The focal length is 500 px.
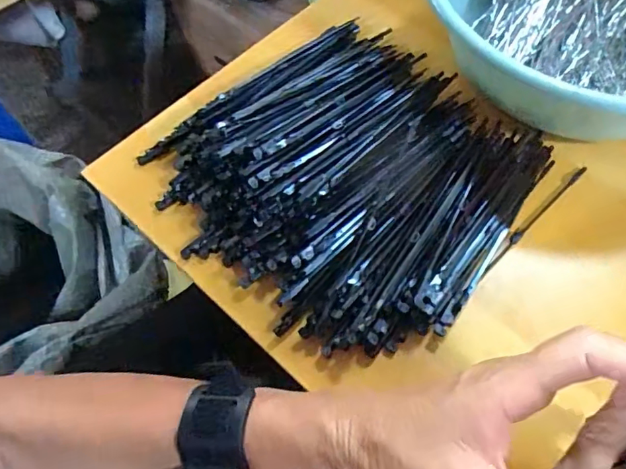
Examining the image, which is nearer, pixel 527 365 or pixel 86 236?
pixel 527 365

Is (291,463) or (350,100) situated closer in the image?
(291,463)

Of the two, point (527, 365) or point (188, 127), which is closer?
point (527, 365)

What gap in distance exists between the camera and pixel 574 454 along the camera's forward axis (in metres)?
0.224

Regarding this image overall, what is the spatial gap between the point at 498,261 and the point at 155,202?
271 millimetres

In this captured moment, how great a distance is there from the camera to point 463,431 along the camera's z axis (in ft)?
0.723

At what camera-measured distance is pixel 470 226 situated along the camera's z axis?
1.181ft

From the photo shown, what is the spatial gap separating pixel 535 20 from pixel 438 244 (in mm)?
229

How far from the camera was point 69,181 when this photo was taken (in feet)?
1.861

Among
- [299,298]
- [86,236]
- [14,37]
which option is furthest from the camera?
[14,37]

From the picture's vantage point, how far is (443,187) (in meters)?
0.372

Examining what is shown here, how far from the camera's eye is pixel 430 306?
0.332 meters

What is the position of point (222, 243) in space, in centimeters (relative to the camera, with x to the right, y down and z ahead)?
(-6.6, 0.6, 38.3)

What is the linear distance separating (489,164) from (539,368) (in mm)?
203

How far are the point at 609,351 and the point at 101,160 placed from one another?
405 mm

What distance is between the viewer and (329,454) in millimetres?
252

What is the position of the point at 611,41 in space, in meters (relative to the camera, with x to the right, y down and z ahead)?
(0.245, -0.159, 0.381)

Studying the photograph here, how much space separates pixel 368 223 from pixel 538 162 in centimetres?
15.5

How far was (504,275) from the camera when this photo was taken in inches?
14.13

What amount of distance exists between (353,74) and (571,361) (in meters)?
0.295

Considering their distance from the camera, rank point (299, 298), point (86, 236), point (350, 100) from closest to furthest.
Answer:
point (299, 298) → point (350, 100) → point (86, 236)

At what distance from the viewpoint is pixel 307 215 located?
1.177 feet

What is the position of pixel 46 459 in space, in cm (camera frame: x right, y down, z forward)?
(-14.2, 12.0, 30.1)
